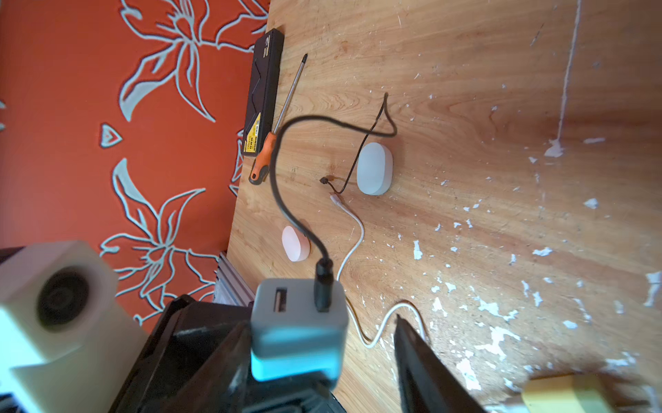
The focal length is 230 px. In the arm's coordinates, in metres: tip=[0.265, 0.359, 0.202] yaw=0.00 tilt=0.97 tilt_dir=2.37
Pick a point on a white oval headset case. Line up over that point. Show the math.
White oval headset case: at (374, 168)
Going straight down, the gripper lands at: (327, 332)
Gap right in the picture ≈ -0.081 m, after correcting for the viewing angle (in raw pixels, the point is right of the landing spot)
Gap up in the picture ≈ 0.114 m
Picture right, in the arm's axes = (cos(yaw), sin(yaw)) = (cos(0.00), sin(0.00)) = (1.000, 0.000)
Picture up, in the arm's axes = (-sin(yaw), cos(yaw)) = (0.000, 1.000)
Move = gap right × picture right + gap up × picture up = -0.081 × (1.000, 0.000) + 0.114 × (0.000, 1.000) = (-0.081, 0.114) m
Goal = tip + move = (0.265, 0.359) + (-0.081, 0.114) = (0.184, 0.473) m
Distance to move = √((-0.081)² + 0.114²) = 0.140 m
Lined up before moving (within 0.02 m)? 0.140 ≥ 0.02, so no
